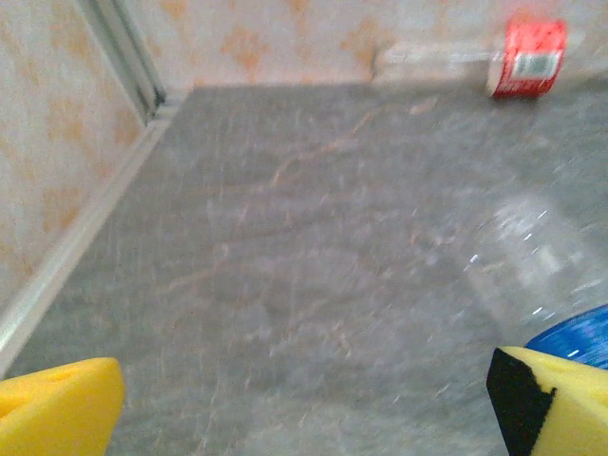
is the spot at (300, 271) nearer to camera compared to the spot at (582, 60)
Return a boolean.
True

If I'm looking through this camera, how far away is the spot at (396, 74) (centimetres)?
39.9

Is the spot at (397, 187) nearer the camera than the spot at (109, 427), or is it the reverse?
spot at (109, 427)

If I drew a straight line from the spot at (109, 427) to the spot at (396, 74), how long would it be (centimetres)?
40.5

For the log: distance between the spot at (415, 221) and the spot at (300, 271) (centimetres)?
9.5

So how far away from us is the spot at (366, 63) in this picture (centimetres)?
41.2

